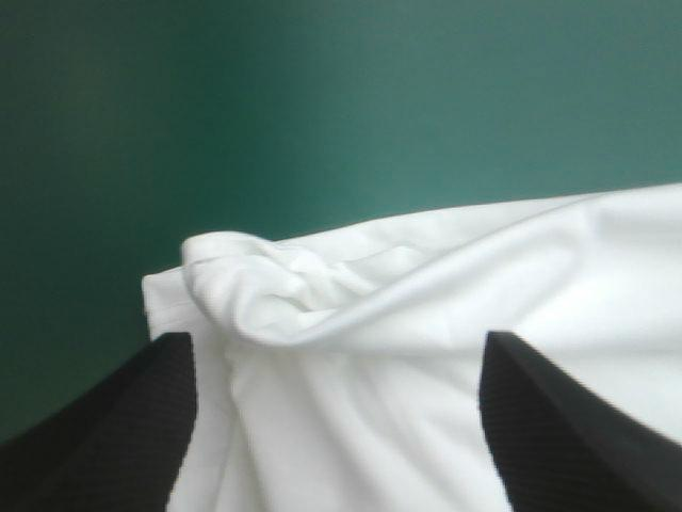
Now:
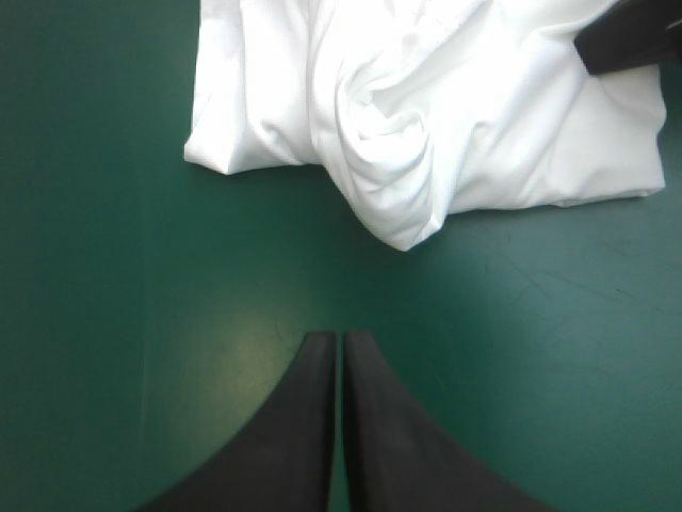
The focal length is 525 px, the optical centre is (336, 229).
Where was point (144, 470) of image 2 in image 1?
out of view
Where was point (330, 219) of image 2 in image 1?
out of view
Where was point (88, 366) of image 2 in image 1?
out of view
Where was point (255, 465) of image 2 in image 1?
on the gripper
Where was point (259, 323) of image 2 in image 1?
out of view
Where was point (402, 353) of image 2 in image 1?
out of view
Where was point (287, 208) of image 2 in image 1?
out of view
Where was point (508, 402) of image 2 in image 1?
out of view
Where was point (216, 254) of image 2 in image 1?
out of view
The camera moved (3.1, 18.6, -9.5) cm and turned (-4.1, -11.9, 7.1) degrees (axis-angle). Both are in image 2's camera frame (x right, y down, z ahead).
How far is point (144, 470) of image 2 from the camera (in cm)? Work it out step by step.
Same point in image 1: out of view, so can't triangulate
Estimated depth ≈ 32.7 cm
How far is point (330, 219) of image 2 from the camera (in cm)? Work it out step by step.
Same point in image 1: out of view, so can't triangulate
Estimated depth ≈ 31.2 cm
